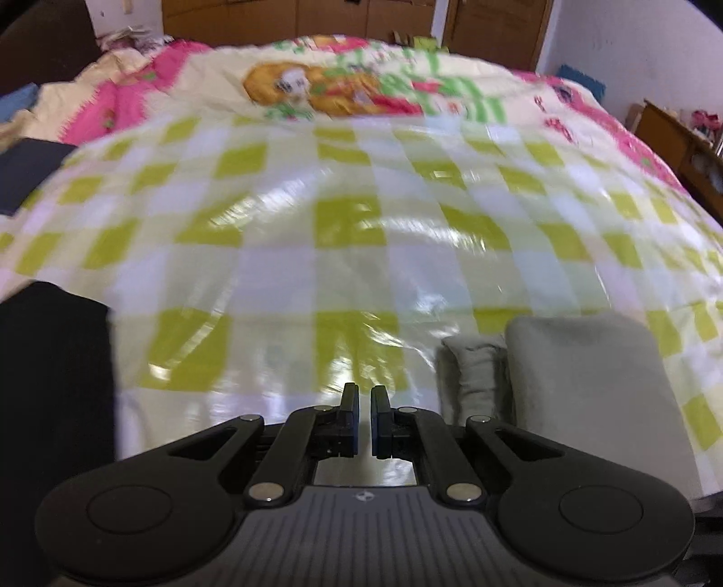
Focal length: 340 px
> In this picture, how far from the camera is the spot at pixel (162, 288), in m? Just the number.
0.211
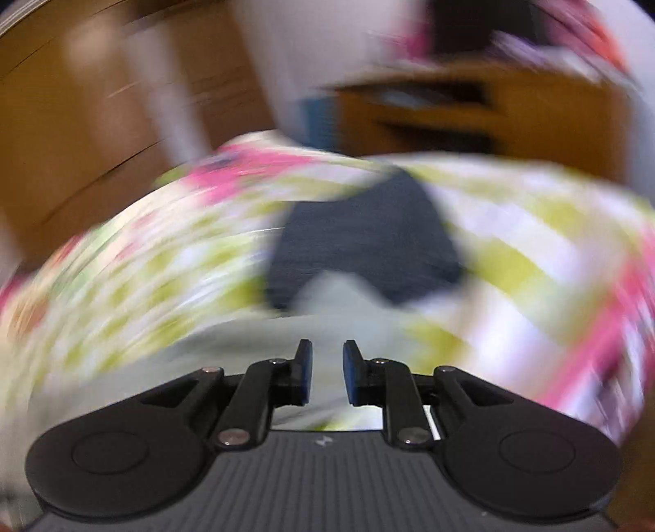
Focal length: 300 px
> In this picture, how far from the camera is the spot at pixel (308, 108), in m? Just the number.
2.324
